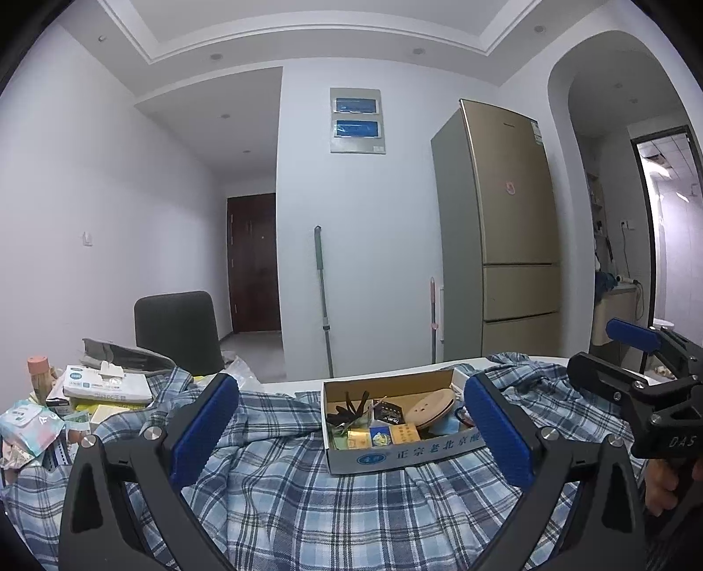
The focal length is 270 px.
camera-to-rumpled plaid shirt seen at <307, 497> distance (cm): 21.1
the spot at <383, 247> distance from the rumpled plaid shirt seen at <307, 497> (cm): 138.6
the spot at <484, 238> camera range (cm): 105.7
depth to the spot at <358, 475> (cm): 24.7
the spot at <484, 238>–the spot at <245, 300> distance (cm): 366.2
the spot at <180, 414> to the spot at <378, 452> straight line (cm): 23.5
the spot at <245, 300> or the spot at <383, 247> in front: spot at <383, 247>
